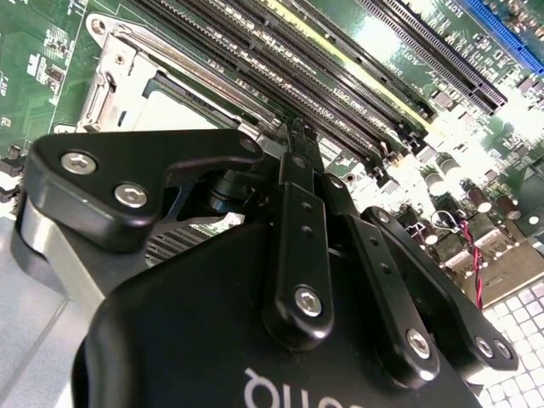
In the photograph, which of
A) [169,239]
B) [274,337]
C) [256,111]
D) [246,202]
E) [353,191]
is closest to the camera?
[274,337]

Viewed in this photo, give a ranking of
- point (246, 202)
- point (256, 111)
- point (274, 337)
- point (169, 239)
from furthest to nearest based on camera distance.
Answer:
point (169, 239), point (256, 111), point (246, 202), point (274, 337)

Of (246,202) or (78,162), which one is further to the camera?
(246,202)

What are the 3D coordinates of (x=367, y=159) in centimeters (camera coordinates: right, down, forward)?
(4.5, -2.0, 15.7)

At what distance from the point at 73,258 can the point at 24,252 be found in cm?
2.3

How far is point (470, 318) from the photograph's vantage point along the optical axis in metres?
0.096

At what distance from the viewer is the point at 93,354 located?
5.4 centimetres

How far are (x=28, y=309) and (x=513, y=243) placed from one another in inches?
9.54

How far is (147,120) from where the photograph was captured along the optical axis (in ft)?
0.488

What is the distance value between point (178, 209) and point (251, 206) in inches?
1.03

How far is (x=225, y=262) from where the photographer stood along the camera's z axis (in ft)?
0.252

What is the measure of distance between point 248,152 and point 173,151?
0.029 metres

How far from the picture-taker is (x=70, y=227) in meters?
0.072

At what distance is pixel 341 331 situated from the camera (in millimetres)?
75

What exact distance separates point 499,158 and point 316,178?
9.5cm

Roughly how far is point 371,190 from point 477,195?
5.1cm

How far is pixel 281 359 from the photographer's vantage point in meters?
0.063

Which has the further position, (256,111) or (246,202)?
(256,111)

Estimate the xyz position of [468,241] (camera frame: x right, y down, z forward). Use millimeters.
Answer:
(93, 18, 157)

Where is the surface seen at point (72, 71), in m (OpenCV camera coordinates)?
(-0.086, -0.057, 0.145)

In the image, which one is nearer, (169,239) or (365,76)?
(365,76)

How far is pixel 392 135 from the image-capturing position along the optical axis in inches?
5.84

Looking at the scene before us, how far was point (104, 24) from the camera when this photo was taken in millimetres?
132
